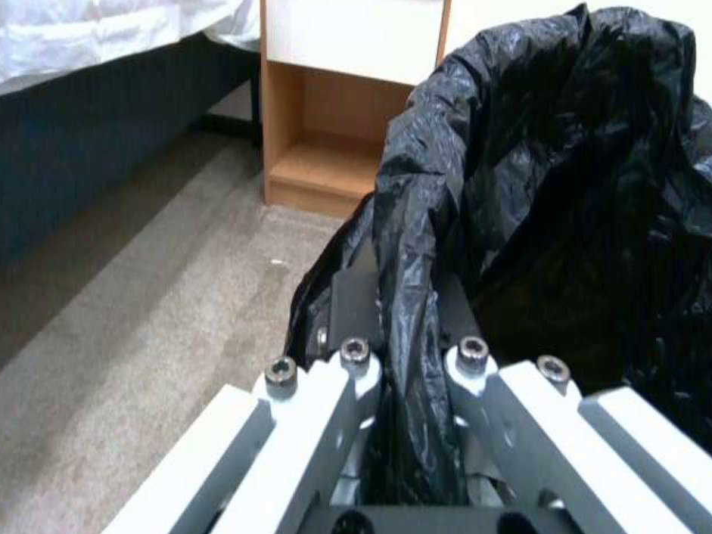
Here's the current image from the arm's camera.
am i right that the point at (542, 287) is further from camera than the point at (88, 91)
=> no
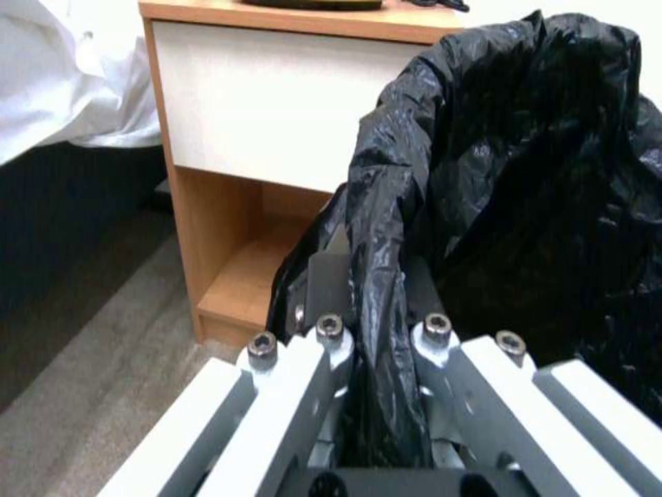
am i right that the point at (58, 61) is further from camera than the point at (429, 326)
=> yes
